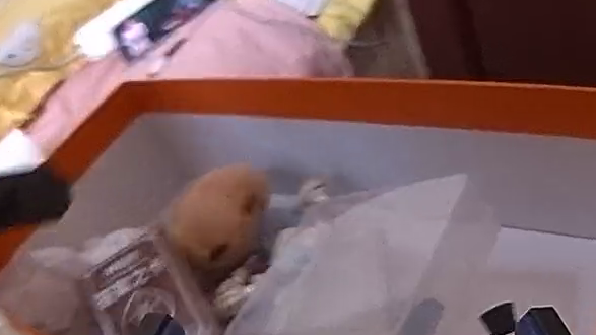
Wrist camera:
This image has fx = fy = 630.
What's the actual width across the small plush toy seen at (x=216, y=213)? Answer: 46 mm
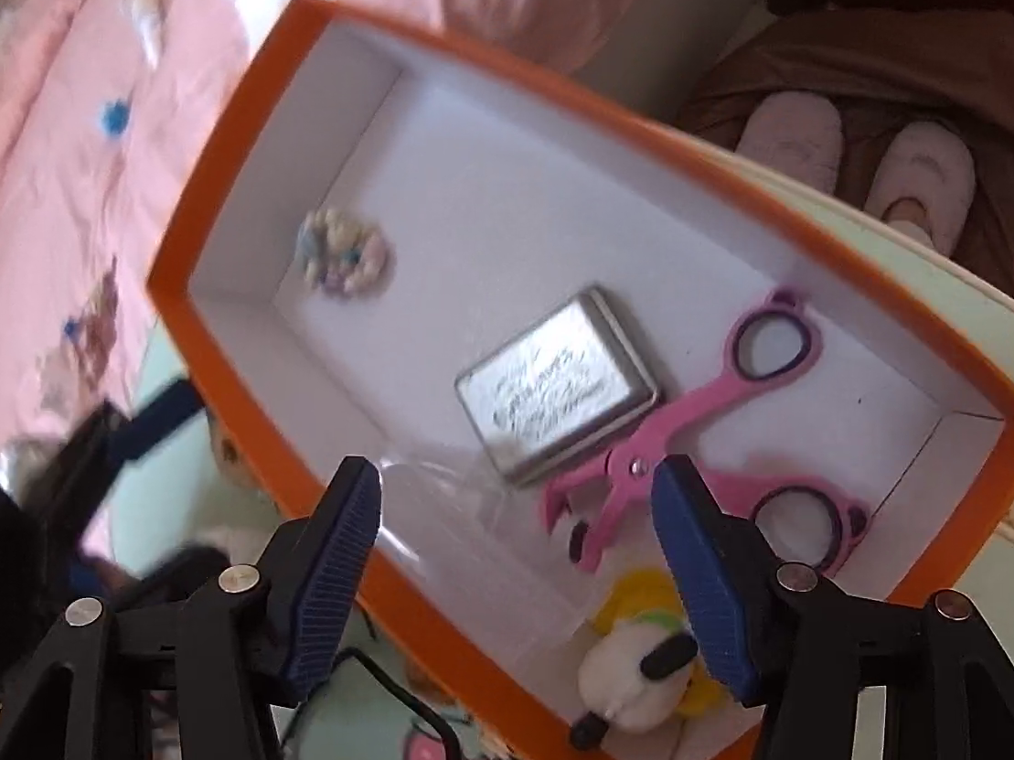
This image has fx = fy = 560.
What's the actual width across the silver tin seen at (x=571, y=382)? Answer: 37 mm
